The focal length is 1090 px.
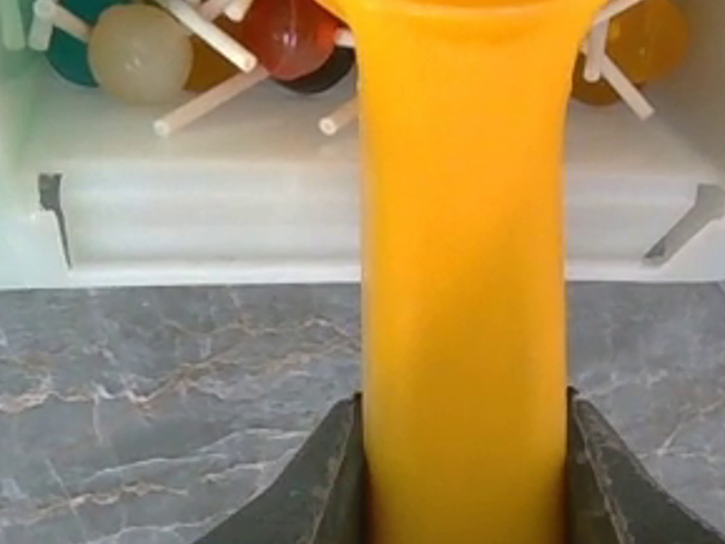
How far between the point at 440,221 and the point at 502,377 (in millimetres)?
18

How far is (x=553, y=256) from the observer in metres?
0.12

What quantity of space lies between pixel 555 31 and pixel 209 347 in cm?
9.8

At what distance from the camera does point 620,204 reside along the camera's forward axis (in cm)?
15.7

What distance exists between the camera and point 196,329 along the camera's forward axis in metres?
0.20

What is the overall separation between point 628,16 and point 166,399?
0.10 meters

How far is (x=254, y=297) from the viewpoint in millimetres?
197

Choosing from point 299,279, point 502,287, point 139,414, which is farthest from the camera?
point 139,414

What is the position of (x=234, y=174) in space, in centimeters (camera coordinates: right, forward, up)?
(-1.6, 14.4, 1.3)

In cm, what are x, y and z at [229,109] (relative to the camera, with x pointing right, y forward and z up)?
(-1.8, 15.7, 2.3)

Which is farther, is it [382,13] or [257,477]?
[257,477]

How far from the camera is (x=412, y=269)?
0.12 metres

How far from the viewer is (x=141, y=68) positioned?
0.15 m

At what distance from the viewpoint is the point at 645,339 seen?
213 mm

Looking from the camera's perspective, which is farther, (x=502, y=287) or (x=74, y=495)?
(x=74, y=495)

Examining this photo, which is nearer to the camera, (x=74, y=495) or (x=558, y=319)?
(x=558, y=319)

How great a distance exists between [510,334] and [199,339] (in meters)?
0.09

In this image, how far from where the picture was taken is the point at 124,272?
15.1cm

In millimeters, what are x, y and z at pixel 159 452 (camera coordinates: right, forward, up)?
(-36, 202, -33)

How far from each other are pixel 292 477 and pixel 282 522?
0.01 metres

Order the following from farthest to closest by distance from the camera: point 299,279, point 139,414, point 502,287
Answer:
point 139,414 > point 299,279 > point 502,287

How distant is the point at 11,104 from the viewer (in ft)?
0.42
